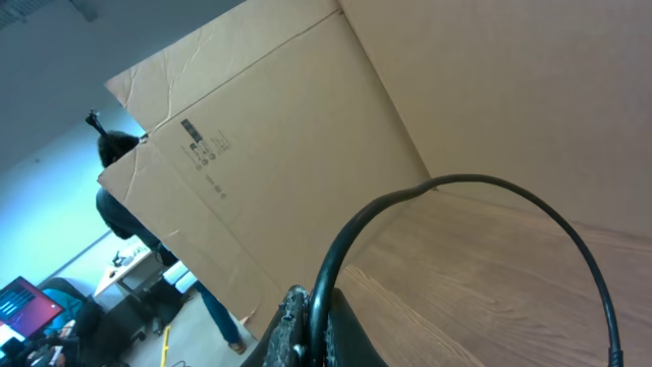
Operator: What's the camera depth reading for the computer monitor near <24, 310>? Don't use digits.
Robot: eighty-six inches
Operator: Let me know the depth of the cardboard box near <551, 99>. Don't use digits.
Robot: twenty-three inches
